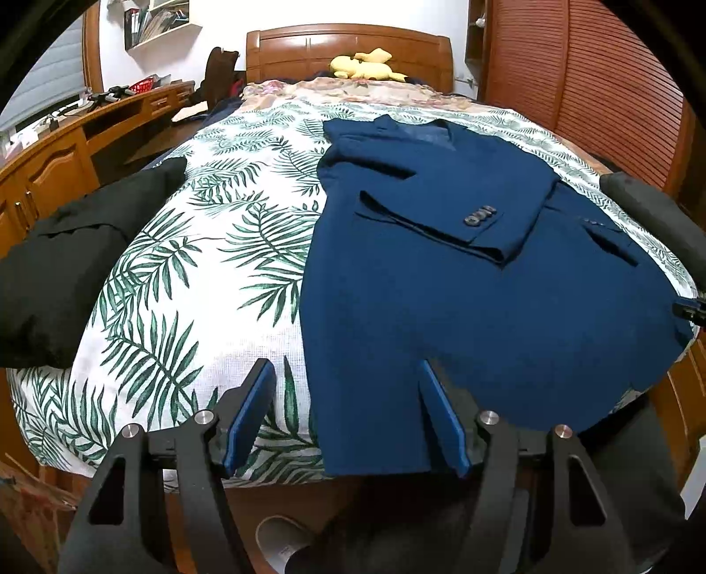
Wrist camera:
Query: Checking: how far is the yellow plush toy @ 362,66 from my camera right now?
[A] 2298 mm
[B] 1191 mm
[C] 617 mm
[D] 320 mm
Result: [B] 1191 mm
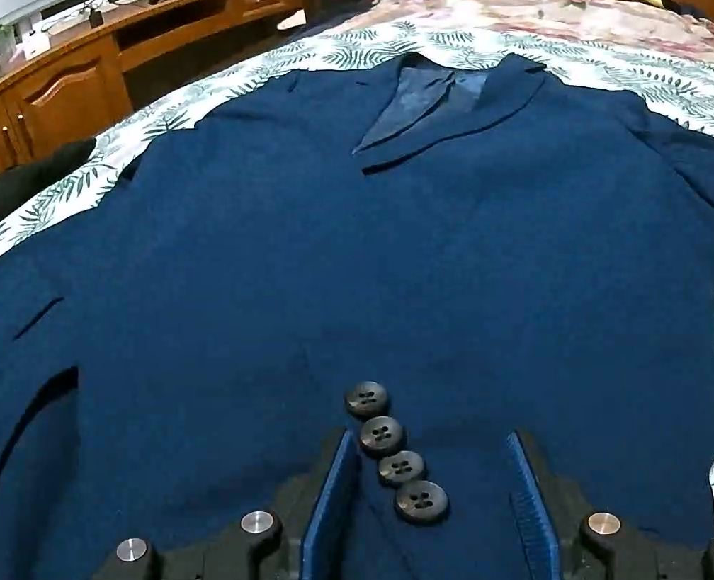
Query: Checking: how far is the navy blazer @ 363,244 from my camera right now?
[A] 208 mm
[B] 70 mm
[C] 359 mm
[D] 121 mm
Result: [A] 208 mm
